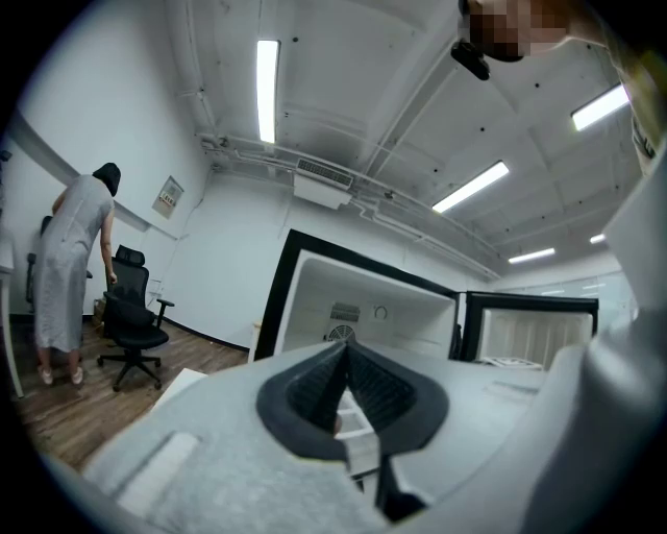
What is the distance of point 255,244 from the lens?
8.228 ft

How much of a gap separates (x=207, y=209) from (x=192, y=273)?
1200 mm

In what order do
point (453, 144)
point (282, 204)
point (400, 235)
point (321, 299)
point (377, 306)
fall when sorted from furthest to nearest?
point (400, 235), point (282, 204), point (453, 144), point (377, 306), point (321, 299)

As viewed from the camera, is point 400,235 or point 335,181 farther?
point 400,235

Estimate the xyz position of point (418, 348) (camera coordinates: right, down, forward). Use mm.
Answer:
(217, 227, 372)

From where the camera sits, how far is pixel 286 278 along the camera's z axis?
0.19 metres

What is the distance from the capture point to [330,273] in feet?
0.94

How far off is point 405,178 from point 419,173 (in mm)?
277

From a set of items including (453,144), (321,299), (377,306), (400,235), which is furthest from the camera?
(400,235)

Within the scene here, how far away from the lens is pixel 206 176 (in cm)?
225.0

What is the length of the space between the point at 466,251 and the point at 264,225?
4.99 meters

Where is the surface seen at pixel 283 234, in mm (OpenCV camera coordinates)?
(-967, -560, 2672)

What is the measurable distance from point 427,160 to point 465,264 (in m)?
2.96

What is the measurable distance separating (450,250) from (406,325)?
11.824ft

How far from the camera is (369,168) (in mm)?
2430

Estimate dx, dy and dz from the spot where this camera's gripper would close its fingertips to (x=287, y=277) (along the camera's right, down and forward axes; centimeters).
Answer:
(-7.2, -3.8, 8.0)

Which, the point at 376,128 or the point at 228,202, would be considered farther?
the point at 228,202

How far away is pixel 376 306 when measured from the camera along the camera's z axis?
480 mm

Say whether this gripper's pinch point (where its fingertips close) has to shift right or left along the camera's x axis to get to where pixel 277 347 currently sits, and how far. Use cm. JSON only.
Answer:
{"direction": "left", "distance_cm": 8.3}

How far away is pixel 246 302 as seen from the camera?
2.34 metres

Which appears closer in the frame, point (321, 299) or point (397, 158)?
point (321, 299)

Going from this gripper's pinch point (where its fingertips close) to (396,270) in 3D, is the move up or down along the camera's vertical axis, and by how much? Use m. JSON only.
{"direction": "up", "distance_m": 0.045}

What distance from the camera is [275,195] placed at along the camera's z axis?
272.2 cm

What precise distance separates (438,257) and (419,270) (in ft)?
2.57

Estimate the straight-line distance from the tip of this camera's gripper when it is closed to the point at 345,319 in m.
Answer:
0.34

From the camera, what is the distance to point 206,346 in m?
1.83

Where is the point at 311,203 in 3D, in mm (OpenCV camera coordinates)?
(-531, -1197, 2898)
